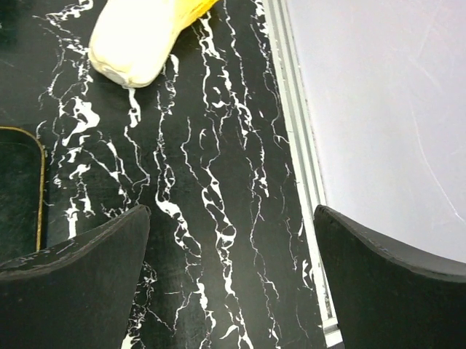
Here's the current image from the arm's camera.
need to line the fingers up with the black rectangular tray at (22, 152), which way, left or right? Answer in JSON.
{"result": "left"}
find the forward offset of the black rectangular tray from the fingertips along the approach axis
(Unit: inches) Answer in JSON.
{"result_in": 4.9}
